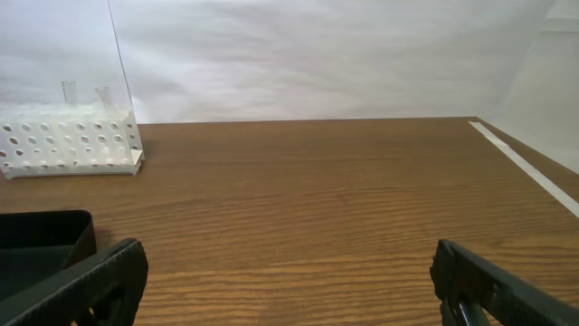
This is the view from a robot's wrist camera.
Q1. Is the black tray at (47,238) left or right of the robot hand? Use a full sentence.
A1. Aligning the TCP with the black tray at (47,238) requires a shift to the left.

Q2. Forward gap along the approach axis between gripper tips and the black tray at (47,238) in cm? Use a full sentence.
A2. The along-axis distance from the fingertips to the black tray at (47,238) works out to 13.2 cm.

